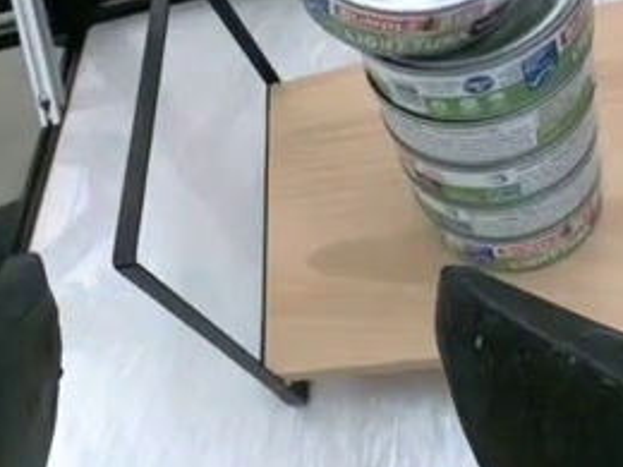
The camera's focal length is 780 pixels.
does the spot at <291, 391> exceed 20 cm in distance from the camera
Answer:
yes
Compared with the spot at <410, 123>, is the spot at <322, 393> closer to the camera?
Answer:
no
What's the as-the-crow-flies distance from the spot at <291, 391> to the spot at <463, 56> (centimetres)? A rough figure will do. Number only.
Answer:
23
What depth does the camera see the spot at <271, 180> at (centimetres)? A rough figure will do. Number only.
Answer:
47
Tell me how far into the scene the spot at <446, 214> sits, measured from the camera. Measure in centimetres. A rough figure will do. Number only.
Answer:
36
